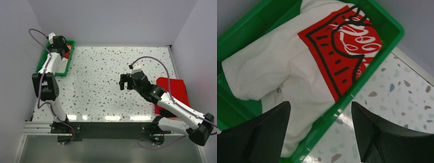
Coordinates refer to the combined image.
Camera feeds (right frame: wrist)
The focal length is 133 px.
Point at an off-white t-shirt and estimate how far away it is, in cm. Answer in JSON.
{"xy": [278, 68], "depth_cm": 24.8}
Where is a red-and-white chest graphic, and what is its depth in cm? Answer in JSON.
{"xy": [346, 40], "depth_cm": 26.9}
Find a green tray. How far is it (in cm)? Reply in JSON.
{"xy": [376, 57], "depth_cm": 26.8}
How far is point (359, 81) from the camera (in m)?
0.254
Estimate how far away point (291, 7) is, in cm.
30.4
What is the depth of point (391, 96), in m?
0.322
